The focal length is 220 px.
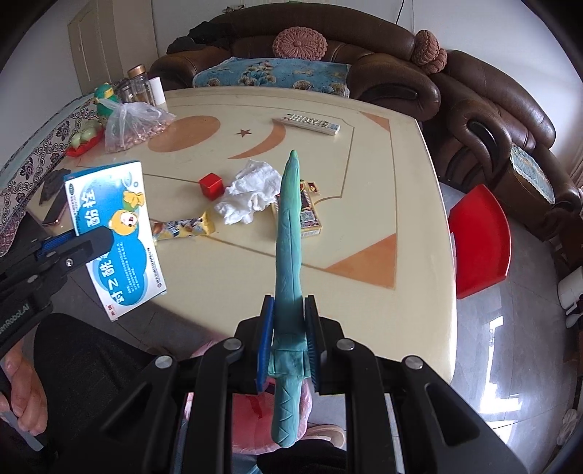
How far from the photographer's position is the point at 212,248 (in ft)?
0.99

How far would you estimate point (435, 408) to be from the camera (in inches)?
1.77

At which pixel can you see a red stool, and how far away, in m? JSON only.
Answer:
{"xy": [477, 240], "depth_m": 0.394}

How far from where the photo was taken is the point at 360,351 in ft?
0.24

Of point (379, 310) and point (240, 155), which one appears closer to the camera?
point (379, 310)

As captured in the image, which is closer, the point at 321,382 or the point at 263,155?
the point at 321,382

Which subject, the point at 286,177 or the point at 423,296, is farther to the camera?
the point at 423,296

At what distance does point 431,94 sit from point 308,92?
2.145 feet

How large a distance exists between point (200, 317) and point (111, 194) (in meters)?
0.18

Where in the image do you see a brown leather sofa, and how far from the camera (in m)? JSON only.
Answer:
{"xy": [400, 73], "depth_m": 0.722}

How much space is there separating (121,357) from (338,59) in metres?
1.77

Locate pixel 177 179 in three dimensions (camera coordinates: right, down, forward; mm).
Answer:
(-215, -129, 382)

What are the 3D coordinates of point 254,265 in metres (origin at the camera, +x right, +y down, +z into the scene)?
(-0.045, 0.025, 0.289)

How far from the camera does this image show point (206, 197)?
0.35 m

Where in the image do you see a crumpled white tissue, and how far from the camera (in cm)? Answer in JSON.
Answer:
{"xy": [251, 191], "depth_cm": 30.2}

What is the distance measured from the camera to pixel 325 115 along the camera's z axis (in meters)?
0.54

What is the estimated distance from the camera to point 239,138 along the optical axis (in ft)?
1.50

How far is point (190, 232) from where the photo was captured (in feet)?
0.96

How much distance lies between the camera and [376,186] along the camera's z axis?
15.04 inches

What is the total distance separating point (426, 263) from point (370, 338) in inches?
6.00
